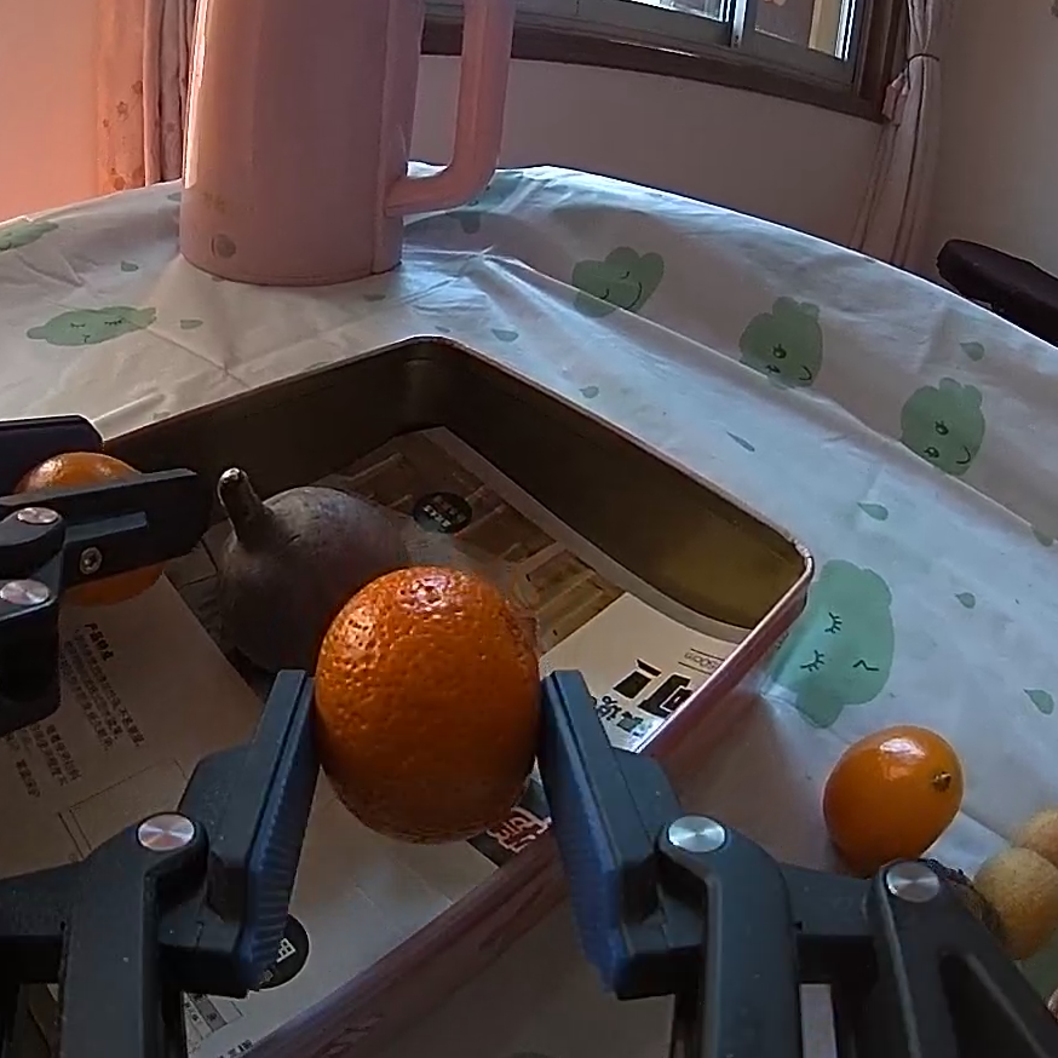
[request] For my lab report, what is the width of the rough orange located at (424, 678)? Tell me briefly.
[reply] The rough orange located at (424, 678) is roughly 0.034 m across.
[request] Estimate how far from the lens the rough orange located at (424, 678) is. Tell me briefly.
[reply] The camera sees the rough orange located at (424, 678) at a depth of 0.105 m.
